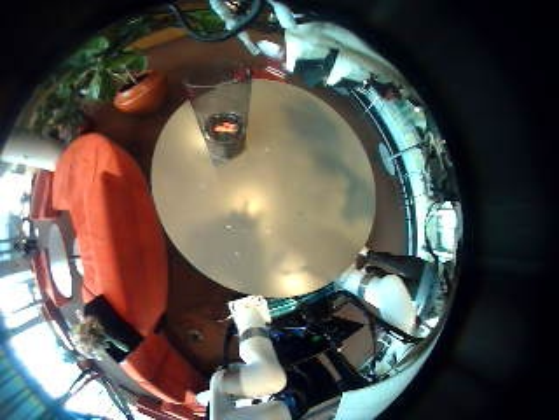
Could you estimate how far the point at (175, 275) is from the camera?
~113.0 centimeters
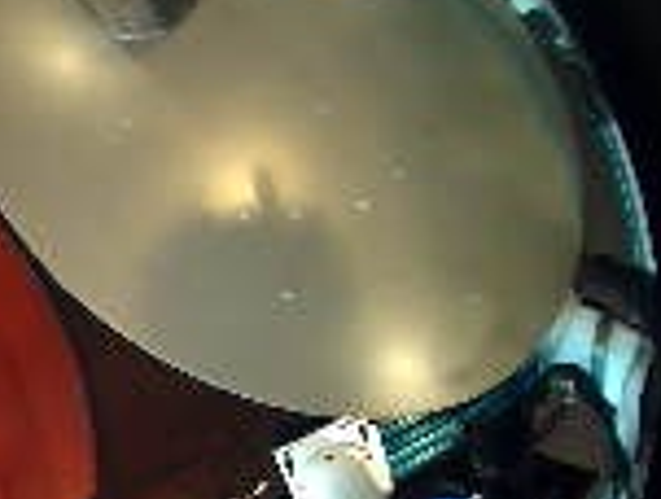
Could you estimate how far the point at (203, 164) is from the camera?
~30.6 centimeters
